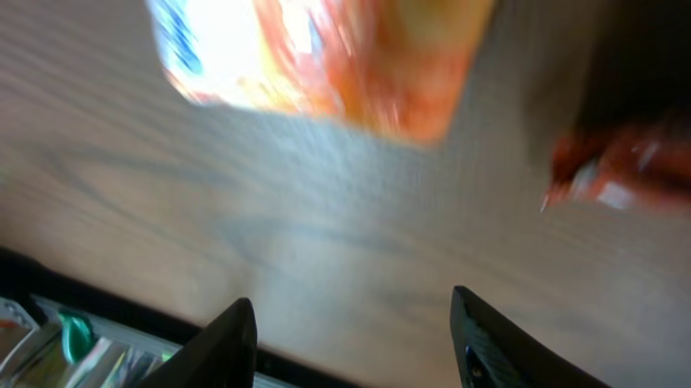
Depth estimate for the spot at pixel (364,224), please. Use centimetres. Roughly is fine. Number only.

16

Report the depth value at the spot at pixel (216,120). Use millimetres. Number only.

135

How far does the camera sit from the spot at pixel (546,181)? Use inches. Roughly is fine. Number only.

5

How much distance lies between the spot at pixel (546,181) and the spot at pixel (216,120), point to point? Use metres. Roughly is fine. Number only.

0.12

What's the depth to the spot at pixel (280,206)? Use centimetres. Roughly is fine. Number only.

16

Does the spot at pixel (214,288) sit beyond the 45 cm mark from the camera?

no

